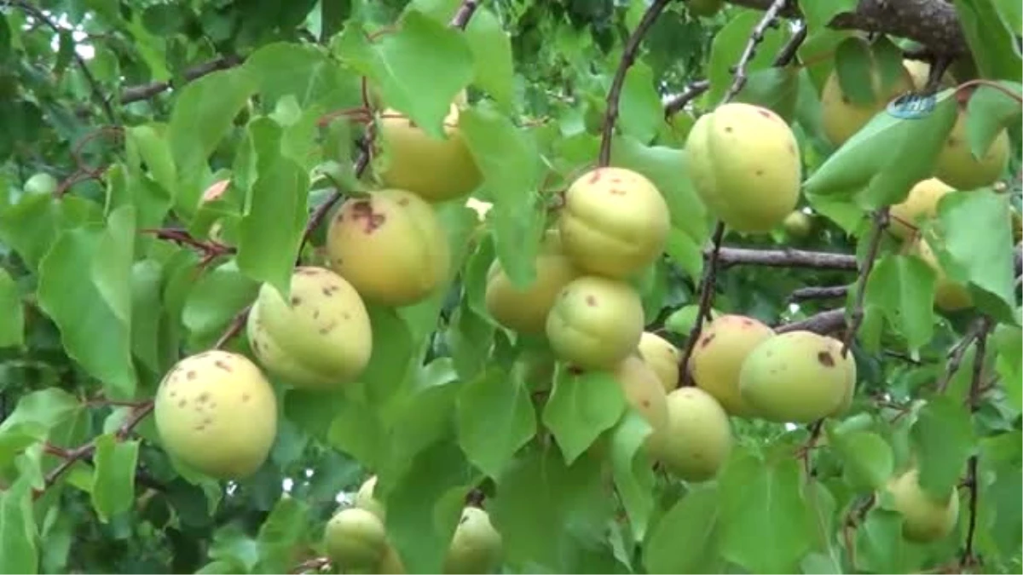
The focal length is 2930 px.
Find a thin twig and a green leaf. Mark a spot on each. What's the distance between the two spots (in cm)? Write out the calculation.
Thin twig: pixel (702, 301), depth ≈ 119.9 cm
Green leaf: pixel (94, 299), depth ≈ 104.4 cm
Offset across the image ≈ 22.7 cm
Depth offset = 119.9 - 104.4 = 15.5 cm
Straight-line distance = √(offset across the image² + depth offset²) = √(22.7² + 15.5²) = 27.5 cm
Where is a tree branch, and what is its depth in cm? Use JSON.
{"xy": [864, 276], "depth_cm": 117.4}
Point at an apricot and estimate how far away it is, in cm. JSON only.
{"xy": [216, 415], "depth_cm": 101.9}
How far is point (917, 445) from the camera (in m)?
1.287
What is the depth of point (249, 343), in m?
1.056
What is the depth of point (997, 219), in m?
1.061
